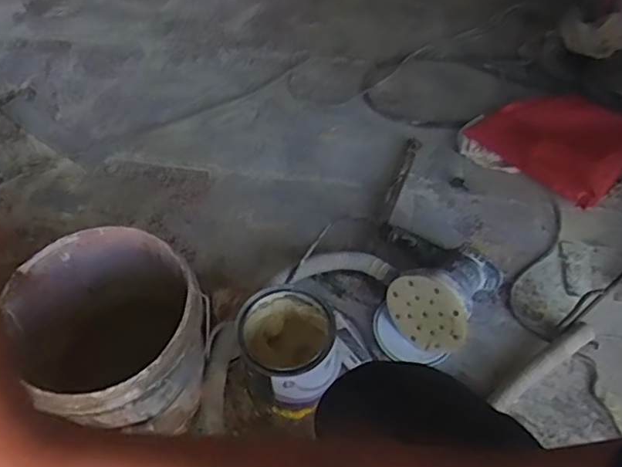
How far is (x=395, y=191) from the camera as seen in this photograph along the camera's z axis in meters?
1.201

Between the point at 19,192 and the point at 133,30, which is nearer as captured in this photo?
the point at 19,192

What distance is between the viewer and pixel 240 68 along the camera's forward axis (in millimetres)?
1460

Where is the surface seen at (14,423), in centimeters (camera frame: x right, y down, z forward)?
(-14.1, 9.0, 28.0)

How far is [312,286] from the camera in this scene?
3.565ft

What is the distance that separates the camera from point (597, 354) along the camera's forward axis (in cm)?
98.6

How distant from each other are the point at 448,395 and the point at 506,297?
0.496m

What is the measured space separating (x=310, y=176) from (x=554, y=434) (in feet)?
2.200

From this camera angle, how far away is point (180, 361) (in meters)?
0.767

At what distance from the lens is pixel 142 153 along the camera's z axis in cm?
130.4

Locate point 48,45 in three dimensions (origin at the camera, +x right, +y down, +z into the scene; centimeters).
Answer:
(-70.6, -50.6, 157.1)

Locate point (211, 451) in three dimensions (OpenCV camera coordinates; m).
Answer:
(-0.056, 0.123, 0.332)

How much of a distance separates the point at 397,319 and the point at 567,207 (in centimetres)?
43.2

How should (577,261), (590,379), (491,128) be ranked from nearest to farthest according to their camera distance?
(590,379), (577,261), (491,128)

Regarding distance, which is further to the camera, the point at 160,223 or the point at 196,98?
the point at 196,98

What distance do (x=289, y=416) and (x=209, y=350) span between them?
0.165 meters

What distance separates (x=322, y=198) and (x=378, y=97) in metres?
0.322

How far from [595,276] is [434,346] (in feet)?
1.147

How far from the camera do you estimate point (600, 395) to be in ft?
3.136

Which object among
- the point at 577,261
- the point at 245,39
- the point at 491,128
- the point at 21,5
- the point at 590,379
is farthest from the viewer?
the point at 21,5

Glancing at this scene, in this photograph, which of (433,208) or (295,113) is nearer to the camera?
(433,208)

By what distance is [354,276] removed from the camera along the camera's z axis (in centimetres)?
105.2

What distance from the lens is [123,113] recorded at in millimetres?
1399
